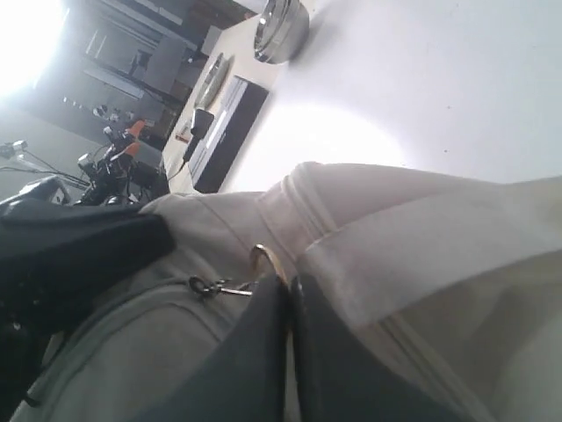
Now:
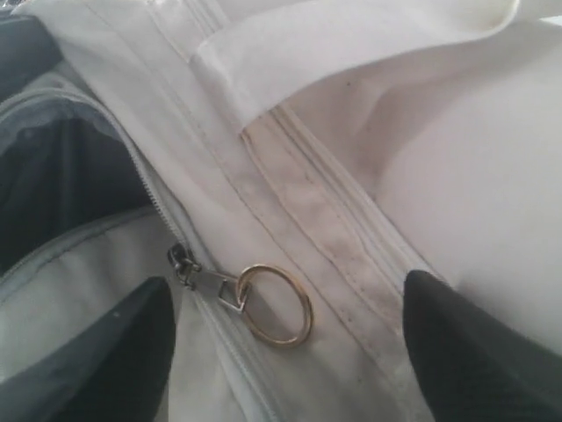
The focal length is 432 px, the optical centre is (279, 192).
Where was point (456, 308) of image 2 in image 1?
on the gripper
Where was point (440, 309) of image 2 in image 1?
on the gripper
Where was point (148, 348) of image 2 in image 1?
on the gripper
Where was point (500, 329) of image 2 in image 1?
on the gripper
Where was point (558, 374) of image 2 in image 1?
on the gripper
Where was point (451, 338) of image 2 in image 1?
on the gripper
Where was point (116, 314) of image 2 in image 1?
on the gripper
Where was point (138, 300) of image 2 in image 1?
on the gripper
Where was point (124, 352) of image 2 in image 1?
on the gripper
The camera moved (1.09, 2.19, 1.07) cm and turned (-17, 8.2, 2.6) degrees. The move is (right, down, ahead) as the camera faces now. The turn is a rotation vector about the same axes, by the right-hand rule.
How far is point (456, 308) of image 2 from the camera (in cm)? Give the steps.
Match in image 1: it moves with the camera, so can't triangulate
Depth by eye ≈ 9.4 cm
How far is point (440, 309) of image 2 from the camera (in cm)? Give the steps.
Match in image 1: it moves with the camera, so can't triangulate
Depth by eye ≈ 9.6 cm
